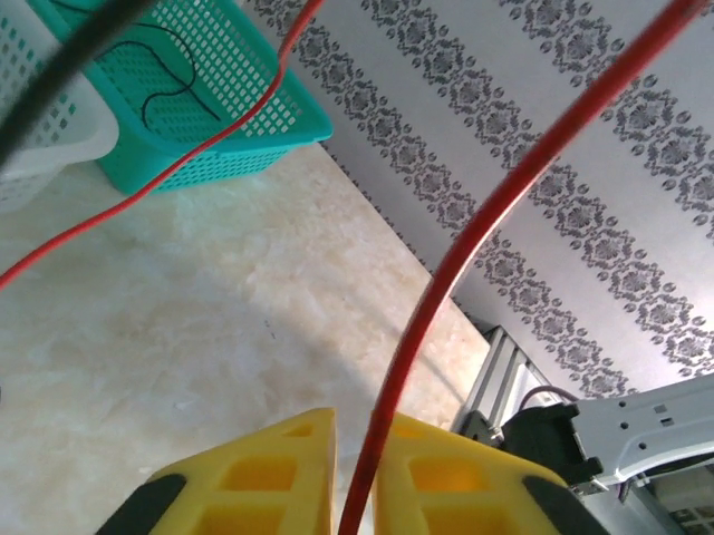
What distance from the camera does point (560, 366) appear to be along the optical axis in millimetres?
705

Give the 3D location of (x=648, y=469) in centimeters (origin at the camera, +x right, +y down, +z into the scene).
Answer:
(24.9, 16.5, 36.1)

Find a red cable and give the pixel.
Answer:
[491,212]

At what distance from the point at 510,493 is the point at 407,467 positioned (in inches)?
0.62

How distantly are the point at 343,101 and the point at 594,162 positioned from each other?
393mm

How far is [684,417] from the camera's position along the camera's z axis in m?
0.336

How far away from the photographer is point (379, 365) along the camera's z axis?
0.500 m

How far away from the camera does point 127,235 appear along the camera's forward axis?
389 millimetres

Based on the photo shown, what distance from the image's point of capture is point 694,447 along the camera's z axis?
32.8cm

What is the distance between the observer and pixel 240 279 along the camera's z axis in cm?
44.3

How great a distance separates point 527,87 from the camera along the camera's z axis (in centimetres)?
59.4

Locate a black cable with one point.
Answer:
[182, 89]

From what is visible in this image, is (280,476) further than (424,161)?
No

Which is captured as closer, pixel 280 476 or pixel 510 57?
pixel 280 476

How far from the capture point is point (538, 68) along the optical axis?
58.1 cm

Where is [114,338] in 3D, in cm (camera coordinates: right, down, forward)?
(-17.9, 5.1, 33.2)

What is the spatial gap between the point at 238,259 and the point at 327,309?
114 millimetres

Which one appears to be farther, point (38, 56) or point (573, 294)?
point (573, 294)

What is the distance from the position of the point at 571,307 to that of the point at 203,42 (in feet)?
2.101
